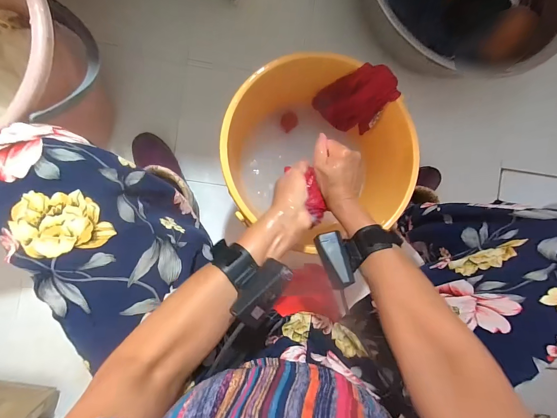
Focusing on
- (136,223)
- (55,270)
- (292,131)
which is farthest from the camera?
(292,131)

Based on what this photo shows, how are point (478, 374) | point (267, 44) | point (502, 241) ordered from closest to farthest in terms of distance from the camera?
point (478, 374) < point (502, 241) < point (267, 44)

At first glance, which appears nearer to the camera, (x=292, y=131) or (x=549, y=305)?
(x=549, y=305)

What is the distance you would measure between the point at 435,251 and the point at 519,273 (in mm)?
178

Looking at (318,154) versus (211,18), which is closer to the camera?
(318,154)

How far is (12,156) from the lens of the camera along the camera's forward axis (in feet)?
0.80

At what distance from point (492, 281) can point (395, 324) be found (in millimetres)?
160

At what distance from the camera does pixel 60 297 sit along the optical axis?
0.26m

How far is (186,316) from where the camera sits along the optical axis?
0.928ft

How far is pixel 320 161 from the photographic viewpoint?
419mm

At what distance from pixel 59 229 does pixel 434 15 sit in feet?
3.08

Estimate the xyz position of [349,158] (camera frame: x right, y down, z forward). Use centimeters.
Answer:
(10.1, -7.1, 40.7)

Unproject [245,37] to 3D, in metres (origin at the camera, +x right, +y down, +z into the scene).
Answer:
(-0.087, -0.455, 0.763)

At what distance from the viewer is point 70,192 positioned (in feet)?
0.84

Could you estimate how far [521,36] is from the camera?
67.0 cm

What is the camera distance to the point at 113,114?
68.7 cm

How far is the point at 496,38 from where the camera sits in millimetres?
696

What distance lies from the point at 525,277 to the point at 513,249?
0.138 ft

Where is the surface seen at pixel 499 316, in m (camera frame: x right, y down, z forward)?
(0.260, 0.127, 0.338)

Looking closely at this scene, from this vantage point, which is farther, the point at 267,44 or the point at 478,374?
the point at 267,44

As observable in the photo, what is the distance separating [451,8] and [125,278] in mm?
935

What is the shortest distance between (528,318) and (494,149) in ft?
2.15

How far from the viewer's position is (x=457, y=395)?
0.23 meters
